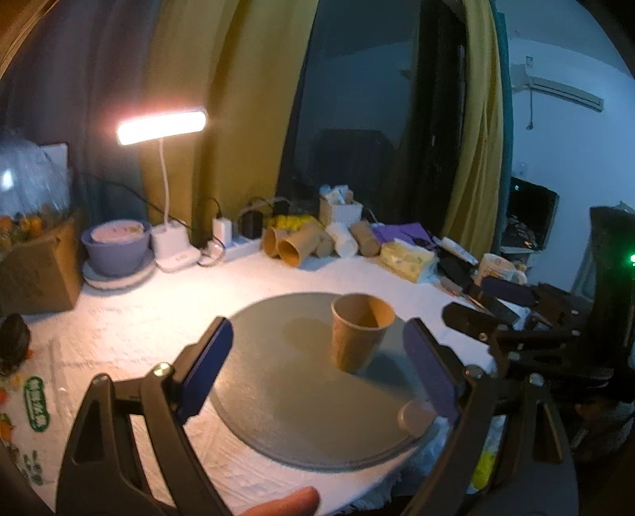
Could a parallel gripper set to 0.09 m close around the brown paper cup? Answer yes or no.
yes
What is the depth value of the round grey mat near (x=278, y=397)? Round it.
0.24 m or so.
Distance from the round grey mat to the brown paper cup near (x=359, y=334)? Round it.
It's about 0.12 m.
